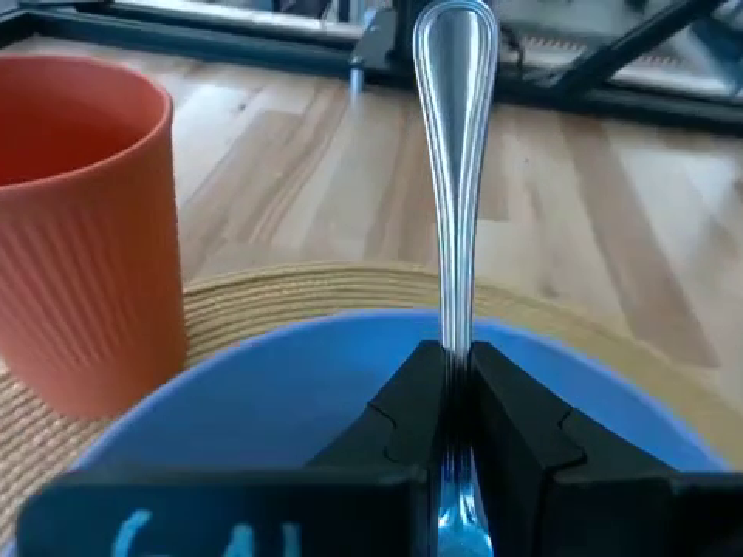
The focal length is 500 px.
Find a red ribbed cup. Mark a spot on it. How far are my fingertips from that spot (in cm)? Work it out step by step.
Where the fingertips would meet: pixel (463, 371), depth ≈ 11.0 cm
Red ribbed cup: pixel (51, 217), depth ≈ 12.3 cm
Ahead = object depth − fingertip depth = 12.3 − 11.0 = 1.3 cm
Right of the fingertips ≈ -10.0 cm
Down from the fingertips ≈ -3.5 cm
Distance = √(ahead² + right² + down²) = √(1.3² + (-10.0)² + (-3.5)²) = 10.7 cm
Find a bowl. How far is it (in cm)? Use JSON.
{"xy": [274, 386], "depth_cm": 13.6}
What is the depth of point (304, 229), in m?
0.302
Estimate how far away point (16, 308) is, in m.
0.141
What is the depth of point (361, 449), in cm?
6.2
